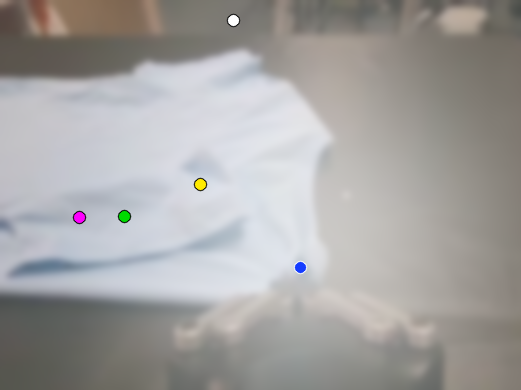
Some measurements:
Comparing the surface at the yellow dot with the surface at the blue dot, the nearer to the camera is the surface at the blue dot.
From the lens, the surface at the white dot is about 3184 millimetres away.
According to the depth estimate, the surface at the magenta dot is 276 millimetres from the camera.
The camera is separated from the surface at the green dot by 276 millimetres.
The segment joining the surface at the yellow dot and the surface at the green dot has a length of 63 millimetres.
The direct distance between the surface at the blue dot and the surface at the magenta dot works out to 175 millimetres.
